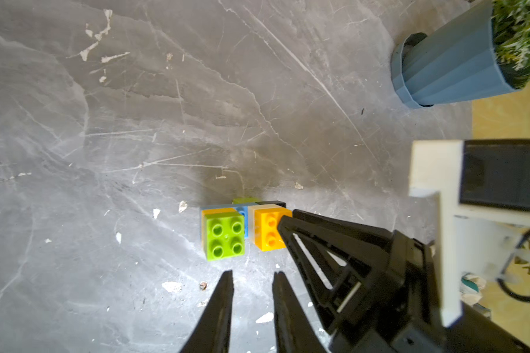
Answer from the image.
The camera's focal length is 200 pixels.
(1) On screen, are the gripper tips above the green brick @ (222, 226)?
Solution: No
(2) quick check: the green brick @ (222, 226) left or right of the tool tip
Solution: Left
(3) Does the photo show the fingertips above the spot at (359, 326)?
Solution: Yes
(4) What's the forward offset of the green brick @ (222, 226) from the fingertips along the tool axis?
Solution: 5.5 cm
